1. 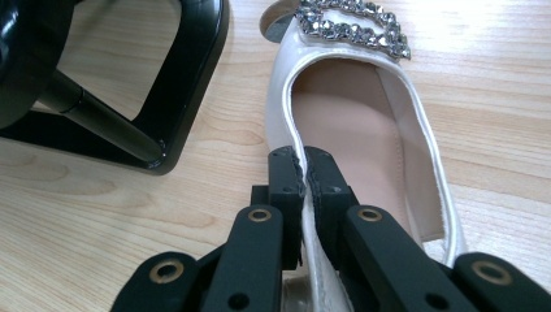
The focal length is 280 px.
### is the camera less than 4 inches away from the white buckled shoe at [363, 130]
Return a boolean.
false

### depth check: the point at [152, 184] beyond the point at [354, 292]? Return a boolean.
true

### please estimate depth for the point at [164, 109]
Looks like 7.9 inches.

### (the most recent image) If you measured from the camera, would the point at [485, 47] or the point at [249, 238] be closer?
The point at [249, 238], by the look of it.

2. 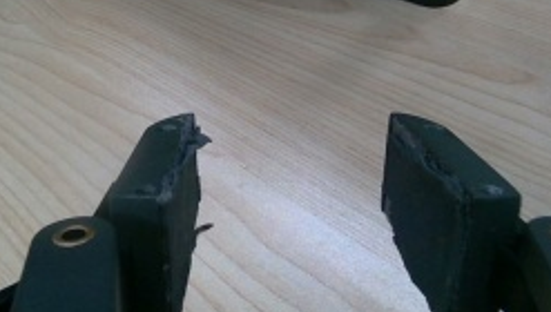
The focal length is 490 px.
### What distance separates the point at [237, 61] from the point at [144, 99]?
Around 1.9 inches, point to point.

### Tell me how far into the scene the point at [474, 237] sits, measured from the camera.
The depth is 2.9 inches.

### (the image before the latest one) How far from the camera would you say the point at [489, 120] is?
It's 6.1 inches away.

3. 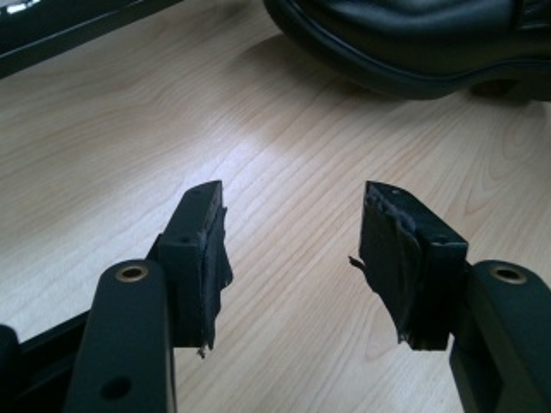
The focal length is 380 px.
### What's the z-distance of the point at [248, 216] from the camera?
7.8 inches or so.

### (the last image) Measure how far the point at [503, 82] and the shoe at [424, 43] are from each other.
roughly 4.8 inches

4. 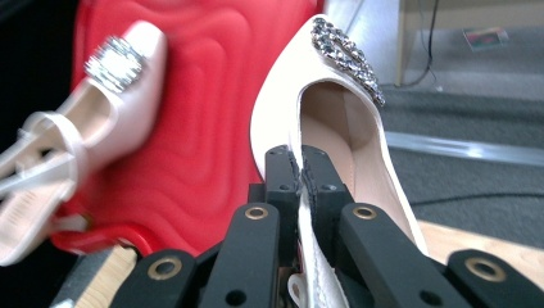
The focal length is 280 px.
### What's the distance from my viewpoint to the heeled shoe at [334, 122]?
It's roughly 6.8 inches from the lens.

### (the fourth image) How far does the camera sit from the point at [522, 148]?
Depth: 45.4 inches.

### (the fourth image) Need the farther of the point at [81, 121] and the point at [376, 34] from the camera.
Looks like the point at [376, 34].

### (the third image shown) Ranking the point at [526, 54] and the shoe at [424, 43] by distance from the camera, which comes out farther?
The point at [526, 54], by depth.

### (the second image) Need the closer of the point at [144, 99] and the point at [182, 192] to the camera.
The nearer one is the point at [182, 192].

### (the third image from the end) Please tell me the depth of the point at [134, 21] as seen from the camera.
It's roughly 9.8 inches from the lens.

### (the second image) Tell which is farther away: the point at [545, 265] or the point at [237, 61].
Probably the point at [237, 61].

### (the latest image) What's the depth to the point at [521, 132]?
Roughly 47.0 inches.

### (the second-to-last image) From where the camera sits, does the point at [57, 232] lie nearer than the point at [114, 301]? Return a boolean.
false

